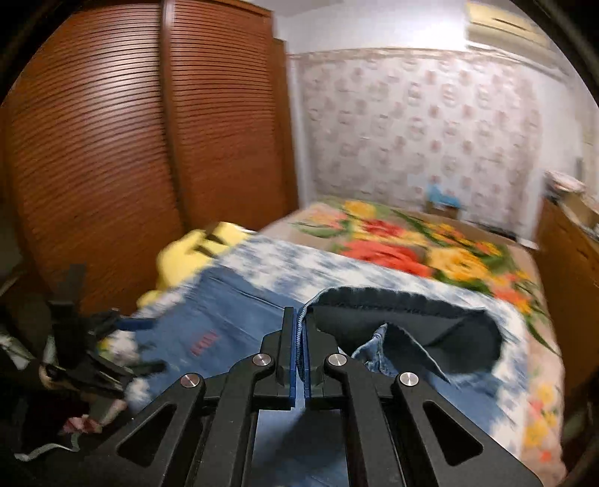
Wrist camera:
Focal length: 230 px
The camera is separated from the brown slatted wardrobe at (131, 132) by 62.2 centimeters.
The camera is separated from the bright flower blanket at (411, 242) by 103.5 centimeters.
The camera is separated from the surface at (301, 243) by 103.5 centimeters.
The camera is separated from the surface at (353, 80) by 164.1 centimeters.
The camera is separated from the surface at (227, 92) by 90.3 centimeters.
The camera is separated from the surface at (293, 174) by 150.3 centimeters.
